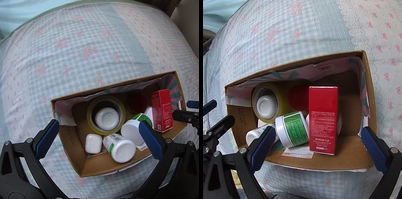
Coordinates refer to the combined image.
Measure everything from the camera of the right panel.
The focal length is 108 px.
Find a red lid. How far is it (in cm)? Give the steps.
Pixel: (299, 98)
Opposite edges: (298, 111), (298, 84)
Span in pixels = 111 - 84 = 27 px
Real span: about 5.2 cm
Depth = focal length * real span / span in pixels = 108 * 5.2 / 27 = 20.8 cm
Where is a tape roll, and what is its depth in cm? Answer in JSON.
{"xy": [255, 98], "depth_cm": 23.8}
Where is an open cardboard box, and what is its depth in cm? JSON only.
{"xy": [371, 100], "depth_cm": 11.6}
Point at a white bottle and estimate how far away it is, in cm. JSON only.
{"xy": [266, 106], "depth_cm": 22.4}
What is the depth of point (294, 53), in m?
0.239
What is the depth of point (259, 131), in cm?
18.2
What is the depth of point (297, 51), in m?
0.237
